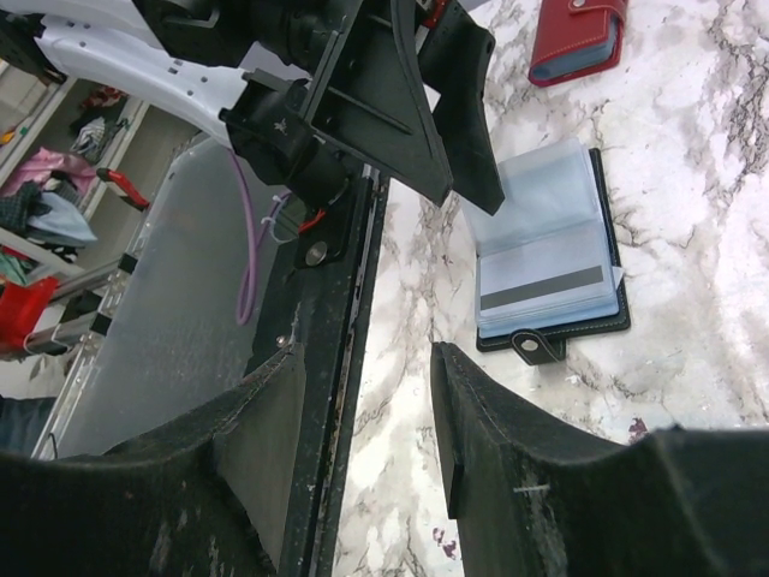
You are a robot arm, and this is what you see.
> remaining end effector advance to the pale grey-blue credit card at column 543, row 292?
roughly 124 millimeters
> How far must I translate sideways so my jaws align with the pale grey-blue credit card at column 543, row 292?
right 112 millimeters
